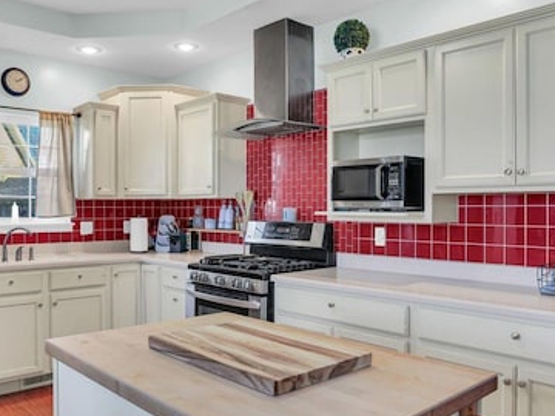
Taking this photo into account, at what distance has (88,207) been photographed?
4.62 meters

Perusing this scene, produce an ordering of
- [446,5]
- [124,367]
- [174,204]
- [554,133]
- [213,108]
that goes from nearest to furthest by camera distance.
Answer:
[124,367]
[554,133]
[446,5]
[213,108]
[174,204]

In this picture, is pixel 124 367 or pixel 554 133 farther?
pixel 554 133

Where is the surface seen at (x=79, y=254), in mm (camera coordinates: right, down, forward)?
(-1640, 390, 4344)

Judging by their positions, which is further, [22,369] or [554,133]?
[22,369]

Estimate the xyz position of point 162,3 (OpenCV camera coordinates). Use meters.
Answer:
(-0.82, -1.45, 3.82)

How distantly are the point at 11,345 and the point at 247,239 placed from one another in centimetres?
182

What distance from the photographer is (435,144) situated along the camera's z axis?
9.30ft

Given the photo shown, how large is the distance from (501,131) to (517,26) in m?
0.47

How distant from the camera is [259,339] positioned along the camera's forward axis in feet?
5.03

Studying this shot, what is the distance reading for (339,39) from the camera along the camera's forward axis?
3.39 metres

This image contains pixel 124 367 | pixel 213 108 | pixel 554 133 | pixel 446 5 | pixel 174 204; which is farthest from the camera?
pixel 174 204

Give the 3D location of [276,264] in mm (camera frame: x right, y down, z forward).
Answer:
(-9, 363, 3443)

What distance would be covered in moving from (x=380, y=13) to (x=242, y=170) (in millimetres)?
1578

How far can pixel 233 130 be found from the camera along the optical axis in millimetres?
3851

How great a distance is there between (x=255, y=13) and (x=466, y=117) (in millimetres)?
1598

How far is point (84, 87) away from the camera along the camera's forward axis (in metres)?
4.69

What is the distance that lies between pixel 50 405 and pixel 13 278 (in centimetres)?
90

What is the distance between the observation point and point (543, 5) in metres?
2.55

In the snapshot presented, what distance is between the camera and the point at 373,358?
4.95ft

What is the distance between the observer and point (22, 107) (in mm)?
4294

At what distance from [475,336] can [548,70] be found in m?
1.20

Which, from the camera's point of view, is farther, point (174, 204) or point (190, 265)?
point (174, 204)
